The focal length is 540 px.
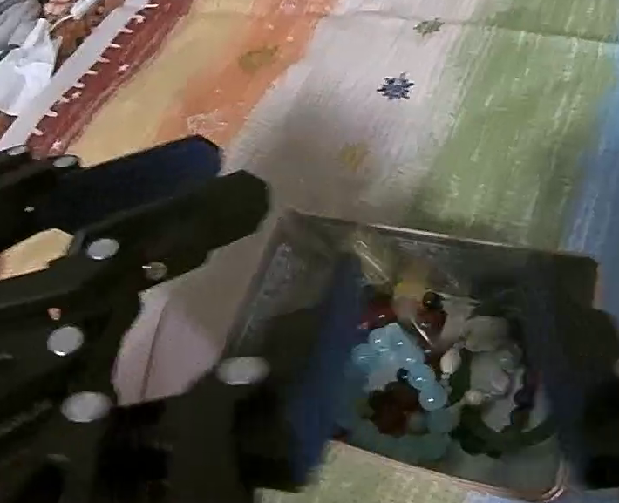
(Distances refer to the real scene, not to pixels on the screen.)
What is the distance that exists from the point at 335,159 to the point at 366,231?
108 millimetres

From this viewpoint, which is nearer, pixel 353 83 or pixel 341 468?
pixel 341 468

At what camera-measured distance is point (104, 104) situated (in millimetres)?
467

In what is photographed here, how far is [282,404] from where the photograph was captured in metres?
0.083

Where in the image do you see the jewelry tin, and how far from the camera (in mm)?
(305, 263), 264 mm

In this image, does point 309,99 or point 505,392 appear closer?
point 505,392

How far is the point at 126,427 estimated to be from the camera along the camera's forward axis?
0.082 m

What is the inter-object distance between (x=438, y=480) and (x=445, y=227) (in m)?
0.133

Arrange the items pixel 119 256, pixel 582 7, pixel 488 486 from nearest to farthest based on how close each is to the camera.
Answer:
1. pixel 119 256
2. pixel 488 486
3. pixel 582 7

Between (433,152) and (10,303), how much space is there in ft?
0.836

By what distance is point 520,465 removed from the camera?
0.696 feet

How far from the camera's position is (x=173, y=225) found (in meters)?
0.127

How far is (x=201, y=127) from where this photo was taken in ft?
1.284

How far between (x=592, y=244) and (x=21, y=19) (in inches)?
28.33

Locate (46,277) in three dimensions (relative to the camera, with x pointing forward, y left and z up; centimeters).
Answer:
(10.6, 5.7, -0.8)

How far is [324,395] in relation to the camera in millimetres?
92

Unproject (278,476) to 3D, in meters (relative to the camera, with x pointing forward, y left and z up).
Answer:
(0.077, 0.006, -0.034)

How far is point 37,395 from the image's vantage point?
3.30 inches
